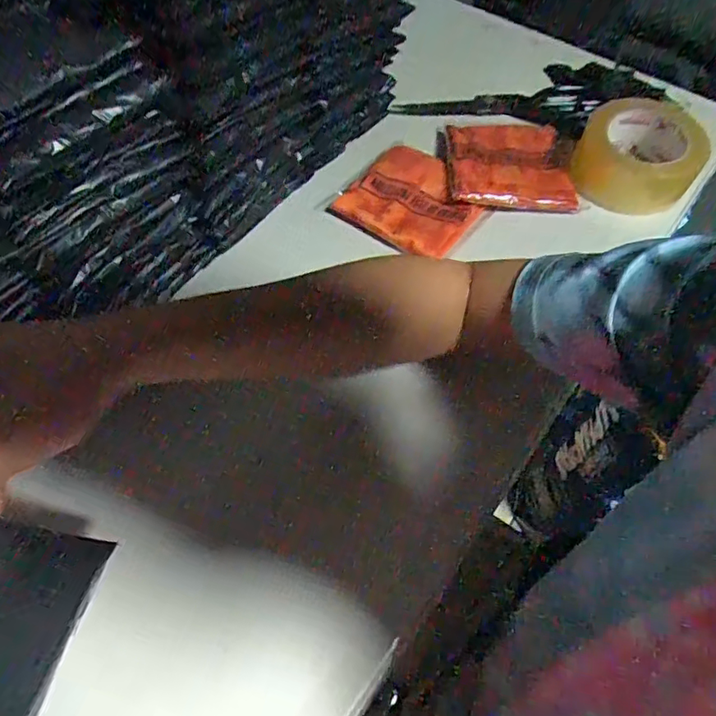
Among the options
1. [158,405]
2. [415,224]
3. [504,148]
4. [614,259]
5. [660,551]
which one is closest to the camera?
[660,551]

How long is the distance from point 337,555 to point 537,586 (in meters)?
0.152

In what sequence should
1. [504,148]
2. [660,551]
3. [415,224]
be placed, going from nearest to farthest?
[660,551]
[415,224]
[504,148]

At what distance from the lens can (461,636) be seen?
0.391 meters

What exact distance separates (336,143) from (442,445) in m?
0.349

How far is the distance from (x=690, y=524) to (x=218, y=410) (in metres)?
0.316

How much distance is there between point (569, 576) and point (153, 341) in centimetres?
33.5

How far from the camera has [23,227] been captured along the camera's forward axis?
1.070ft

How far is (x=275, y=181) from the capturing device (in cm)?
48.5

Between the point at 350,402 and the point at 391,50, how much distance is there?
0.369 metres

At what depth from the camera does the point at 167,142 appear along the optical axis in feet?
1.262

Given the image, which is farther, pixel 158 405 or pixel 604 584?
pixel 158 405

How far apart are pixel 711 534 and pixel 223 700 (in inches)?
11.41

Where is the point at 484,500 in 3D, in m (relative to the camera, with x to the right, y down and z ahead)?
(0.095, 0.108, 0.387)

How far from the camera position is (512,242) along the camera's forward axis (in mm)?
529

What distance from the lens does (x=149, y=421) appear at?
15.53 inches

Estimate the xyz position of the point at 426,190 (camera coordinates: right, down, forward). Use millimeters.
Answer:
(69, -169, 515)

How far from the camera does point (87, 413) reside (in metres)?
0.378

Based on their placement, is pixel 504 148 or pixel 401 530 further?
pixel 504 148

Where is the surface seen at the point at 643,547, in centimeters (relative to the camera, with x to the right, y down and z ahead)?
(15.6, 10.3, 27.9)

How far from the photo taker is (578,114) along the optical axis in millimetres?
586

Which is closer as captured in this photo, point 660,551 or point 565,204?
point 660,551

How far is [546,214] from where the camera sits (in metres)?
0.513
